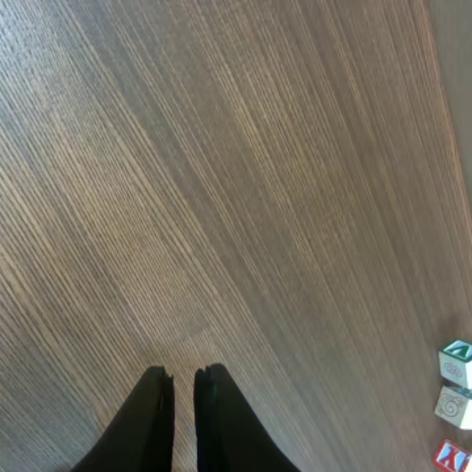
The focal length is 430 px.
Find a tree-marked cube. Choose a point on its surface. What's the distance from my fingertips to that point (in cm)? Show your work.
Where the fingertips would meet: pixel (185, 388), depth ~ 9.5 cm
Tree-marked cube: pixel (464, 356), depth ~ 40.1 cm
Forward = object depth - fingertip depth = 40.1 - 9.5 = 30.6 cm
Right of the fingertips ~ 26.2 cm
Down from the fingertips ~ 8.0 cm
Total distance = sqrt(forward**2 + right**2 + down**2) = sqrt(30.6**2 + 26.2**2 + 8.0**2) = 41.1 cm
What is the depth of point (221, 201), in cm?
29.5
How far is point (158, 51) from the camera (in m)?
0.261
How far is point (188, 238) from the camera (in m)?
0.289
